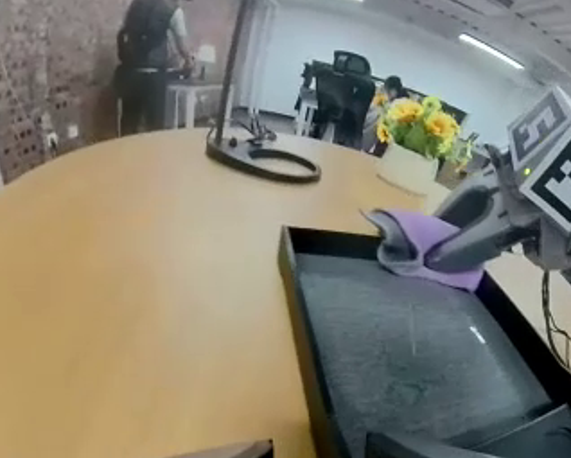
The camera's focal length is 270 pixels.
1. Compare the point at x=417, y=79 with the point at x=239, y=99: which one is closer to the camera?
Between the point at x=417, y=79 and the point at x=239, y=99, the lens is nearest to the point at x=417, y=79.
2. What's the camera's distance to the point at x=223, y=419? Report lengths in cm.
The camera is separated from the point at x=223, y=419 by 12.5 cm.
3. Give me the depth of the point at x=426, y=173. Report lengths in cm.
The point at x=426, y=173 lies at roughly 52.8 cm from the camera.
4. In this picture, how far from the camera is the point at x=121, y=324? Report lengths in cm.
The distance from the camera to the point at x=121, y=324 comes out to 17.3 cm.
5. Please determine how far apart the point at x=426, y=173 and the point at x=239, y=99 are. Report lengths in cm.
The distance from the point at x=426, y=173 to the point at x=239, y=99 is 529.4 cm.
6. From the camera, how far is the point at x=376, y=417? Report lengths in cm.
The range from the camera to the point at x=376, y=417 is 12.4 cm.
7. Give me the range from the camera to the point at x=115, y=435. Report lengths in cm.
The photo places the point at x=115, y=435 at a depth of 10.8 cm.
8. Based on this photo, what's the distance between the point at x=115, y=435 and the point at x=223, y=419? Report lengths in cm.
The distance separating the point at x=115, y=435 and the point at x=223, y=419 is roughly 6.1 cm.
